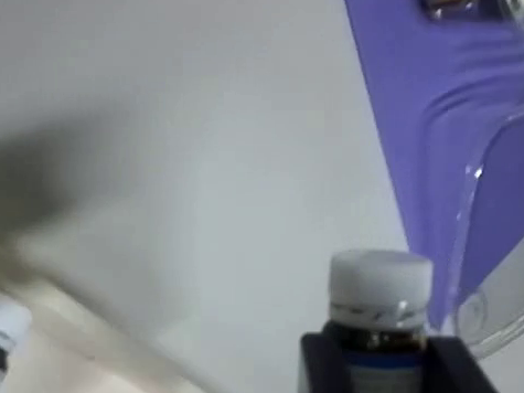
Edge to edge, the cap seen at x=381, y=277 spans 2.1 centimetres.
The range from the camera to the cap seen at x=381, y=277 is 16.8 centimetres.
